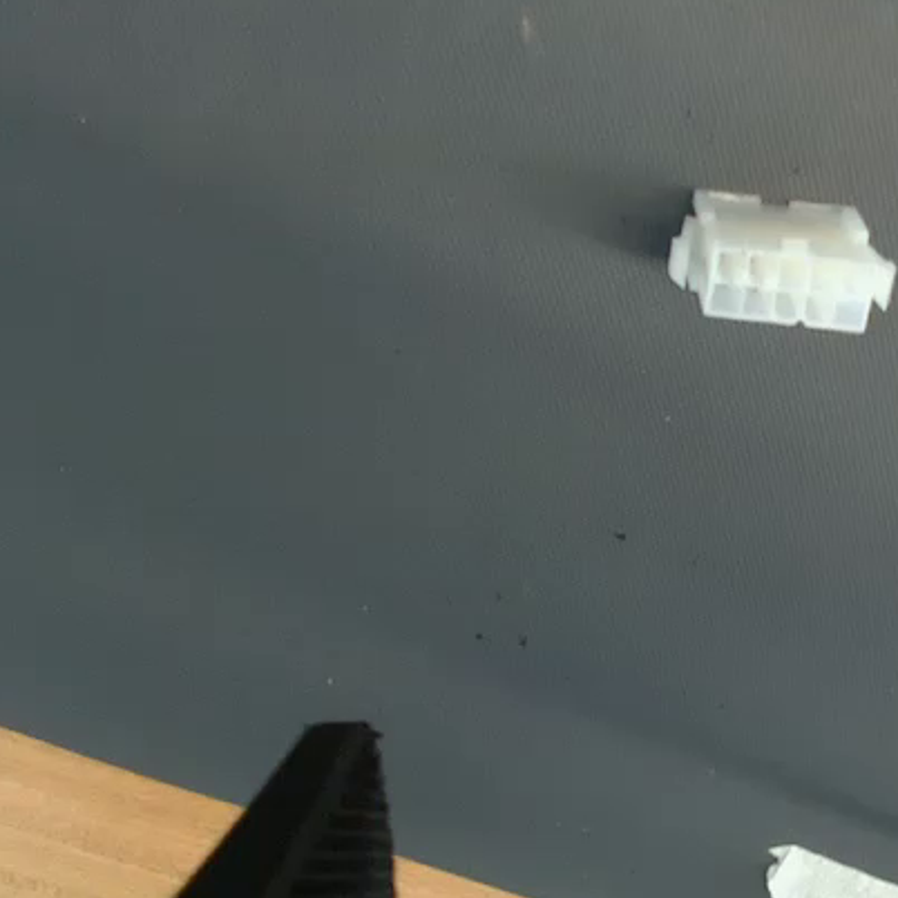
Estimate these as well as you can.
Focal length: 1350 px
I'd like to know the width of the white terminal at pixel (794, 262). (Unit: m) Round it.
Approx. 0.03 metres
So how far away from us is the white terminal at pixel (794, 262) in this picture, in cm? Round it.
Approx. 18 centimetres
